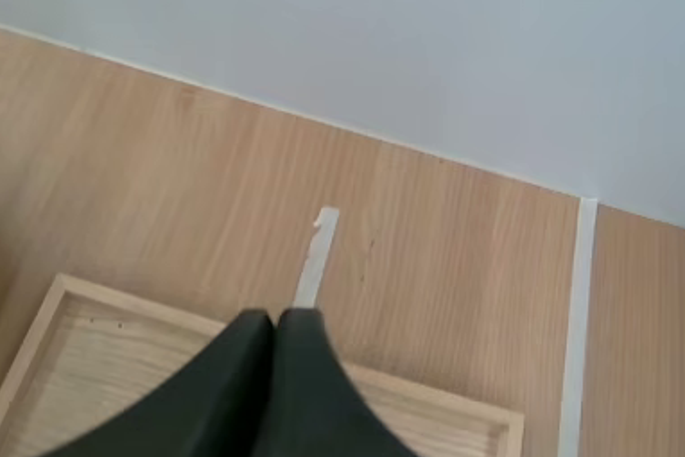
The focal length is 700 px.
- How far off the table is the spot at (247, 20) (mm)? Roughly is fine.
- 83 mm
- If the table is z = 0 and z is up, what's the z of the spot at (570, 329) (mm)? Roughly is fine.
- 0 mm
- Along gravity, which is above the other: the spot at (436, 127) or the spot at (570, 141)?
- the spot at (570, 141)
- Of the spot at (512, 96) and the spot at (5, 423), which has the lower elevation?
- the spot at (5, 423)
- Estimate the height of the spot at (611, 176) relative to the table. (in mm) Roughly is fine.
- 34 mm
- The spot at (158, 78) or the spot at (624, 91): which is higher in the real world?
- the spot at (624, 91)
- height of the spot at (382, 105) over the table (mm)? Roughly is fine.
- 37 mm
